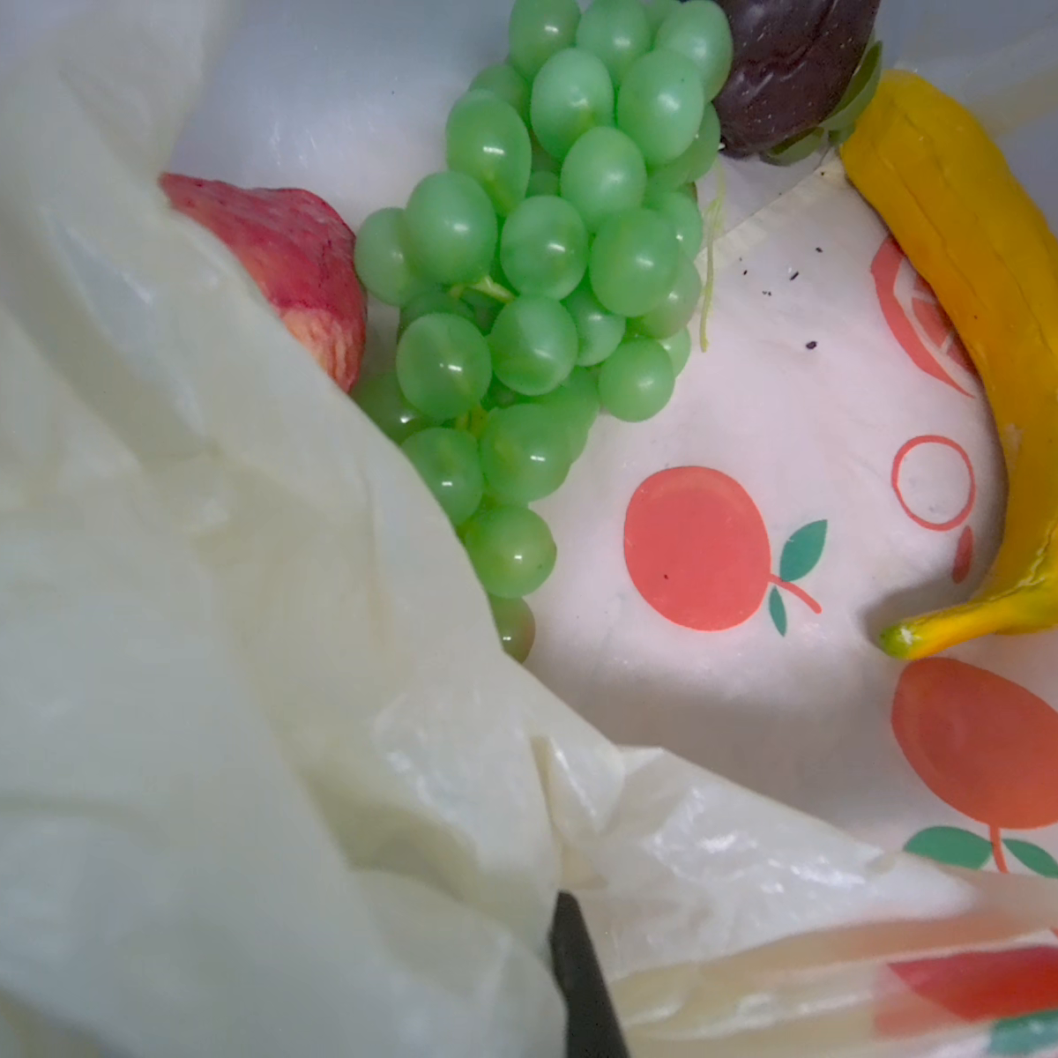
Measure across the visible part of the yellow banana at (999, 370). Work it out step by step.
Physical size ≈ 13.7 cm
Opposite edges: (979, 123), (1021, 633)
Size in pixels = √((1021 − 979)² + (633 − 123)²) = 512 px
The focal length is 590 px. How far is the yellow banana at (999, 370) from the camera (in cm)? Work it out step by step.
Distance = focal length × physical size / size in pixels = 590 × 13.7 / 512 = 15.8 cm
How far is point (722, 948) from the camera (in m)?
0.088
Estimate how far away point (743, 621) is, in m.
0.158
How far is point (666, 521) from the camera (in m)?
0.158
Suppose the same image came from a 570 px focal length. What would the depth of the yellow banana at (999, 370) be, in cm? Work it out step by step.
Distance = focal length × physical size / size in pixels = 570 × 13.7 / 512 = 15.3 cm
